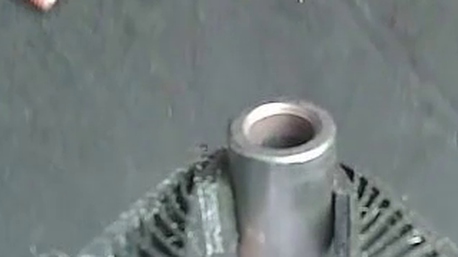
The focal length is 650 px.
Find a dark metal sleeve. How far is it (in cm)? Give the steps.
Location: (282, 197)
Edges: (235, 204), (332, 204)
Span in the image = 332 − 235 = 97 px
Actual span ≈ 1.8 cm
Distance from the camera = focal length × actual span / span in the image = 650 × 1.8 / 97 = 12.1 cm
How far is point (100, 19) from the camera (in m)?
0.246
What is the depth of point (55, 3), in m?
0.243
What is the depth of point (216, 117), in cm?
25.9
